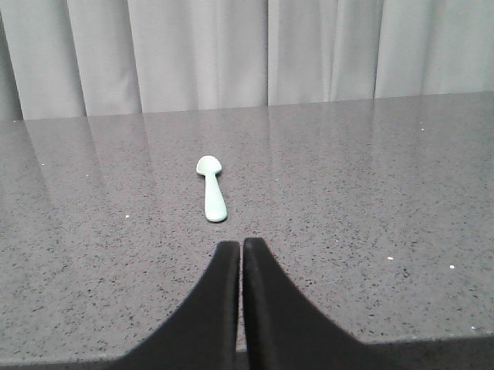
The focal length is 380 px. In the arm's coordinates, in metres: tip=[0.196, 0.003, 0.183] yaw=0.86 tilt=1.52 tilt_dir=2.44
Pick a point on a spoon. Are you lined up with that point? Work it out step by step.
Spoon: pixel (208, 167)
Where the gripper would land if it went straight down: below the image
Error right in the image ≈ -0.037 m
Error up in the image ≈ 0.344 m
Image right, in the arm's axes = (cos(yaw), sin(yaw)) = (cos(0.86), sin(0.86)) = (0.652, 0.758)
Image up, in the arm's axes = (-sin(yaw), cos(yaw)) = (-0.758, 0.652)
Move = error right * image right + error up * image up = -0.037 * (0.652, 0.758) + 0.344 * (-0.758, 0.652) = (-0.285, 0.196) m
Target = tip + move = (0.196, 0.003) + (-0.285, 0.196) = (-0.089, 0.199) m
Distance to move = sqrt((-0.285)^2 + 0.196^2) = 0.346 m
Lined up (within 0.02 m)? 0.346 >= 0.02, so no
